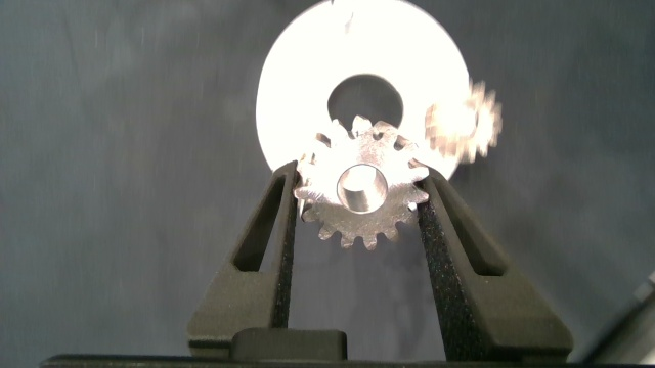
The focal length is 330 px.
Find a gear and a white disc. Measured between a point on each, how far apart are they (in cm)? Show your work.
Gear: at (358, 192), depth ≈ 11.3 cm
White disc: at (353, 37), depth ≈ 20.4 cm
Difference across the image ≈ 9.3 cm
Depth difference = 20.4 - 11.3 = 9.1 cm
Distance = √(difference across the image² + depth difference²) = √(9.3² + 9.1²) = 13.0 cm
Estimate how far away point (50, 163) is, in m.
0.21
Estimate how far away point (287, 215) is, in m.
0.09
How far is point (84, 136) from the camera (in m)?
0.21
